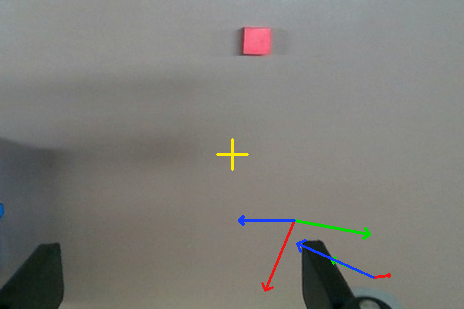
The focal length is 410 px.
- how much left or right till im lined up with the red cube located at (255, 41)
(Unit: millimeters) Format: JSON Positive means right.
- {"right_mm": 77}
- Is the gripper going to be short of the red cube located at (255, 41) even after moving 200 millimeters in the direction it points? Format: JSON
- {"result": true}
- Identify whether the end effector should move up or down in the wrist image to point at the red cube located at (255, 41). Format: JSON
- {"result": "up"}
